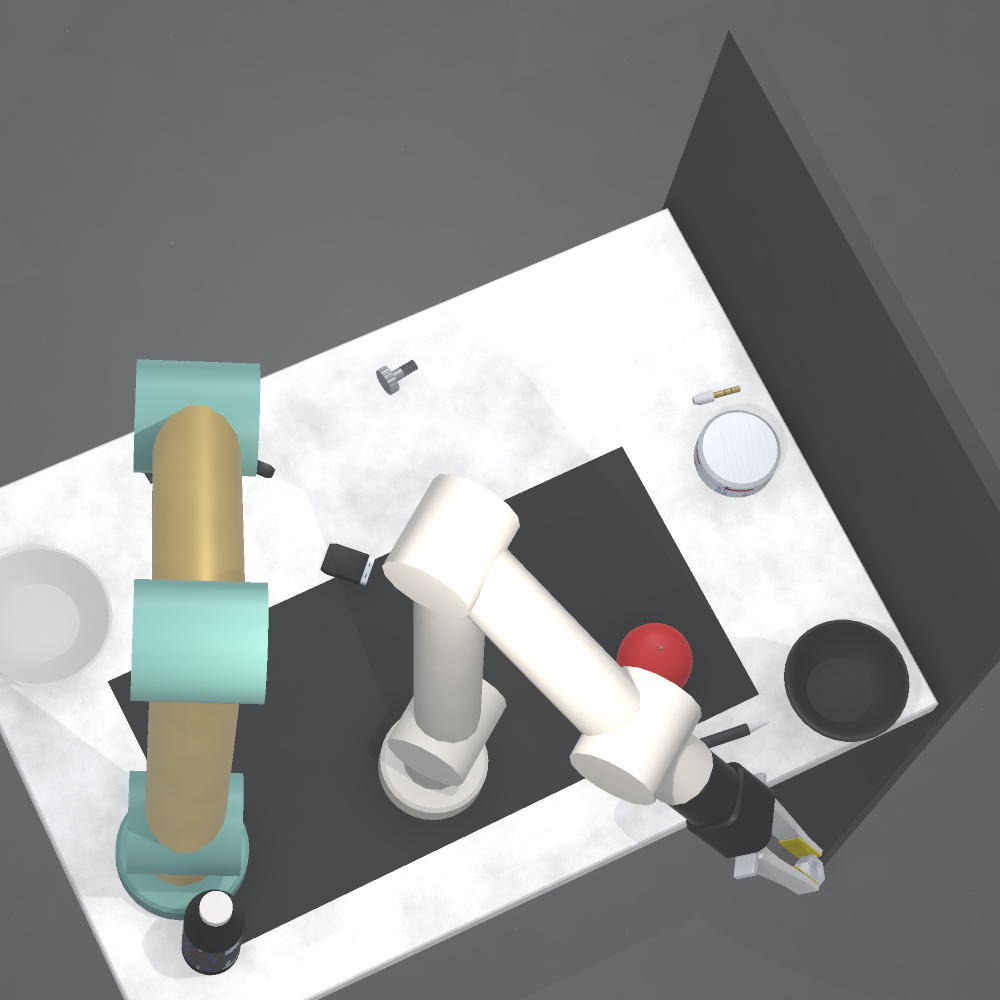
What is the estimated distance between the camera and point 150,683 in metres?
2.622

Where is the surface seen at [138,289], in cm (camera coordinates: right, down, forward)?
(-45.0, -26.2, 420.8)

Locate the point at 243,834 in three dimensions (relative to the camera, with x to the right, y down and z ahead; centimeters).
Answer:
(-24.5, 32.0, 322.7)

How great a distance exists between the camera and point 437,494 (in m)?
2.721

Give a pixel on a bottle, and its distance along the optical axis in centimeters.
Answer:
(212,932), 308.5 centimeters

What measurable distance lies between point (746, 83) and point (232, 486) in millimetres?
725

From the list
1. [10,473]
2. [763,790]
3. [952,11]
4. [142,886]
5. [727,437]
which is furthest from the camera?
[952,11]

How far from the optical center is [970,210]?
437.1 cm

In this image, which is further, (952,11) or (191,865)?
(952,11)

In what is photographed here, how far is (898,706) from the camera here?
3.347 meters

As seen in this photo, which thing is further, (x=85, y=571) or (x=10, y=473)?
(x=10, y=473)

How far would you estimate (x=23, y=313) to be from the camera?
4.181 m

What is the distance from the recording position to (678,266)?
3.516 meters

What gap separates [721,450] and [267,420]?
1.507ft

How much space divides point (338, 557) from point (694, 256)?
0.510 metres

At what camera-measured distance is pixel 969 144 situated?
4.403 metres

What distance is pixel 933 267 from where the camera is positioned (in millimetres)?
4338

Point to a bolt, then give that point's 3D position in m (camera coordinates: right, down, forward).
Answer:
(394, 376), at (-0.106, -0.125, 3.410)

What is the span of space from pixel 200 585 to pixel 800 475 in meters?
0.975
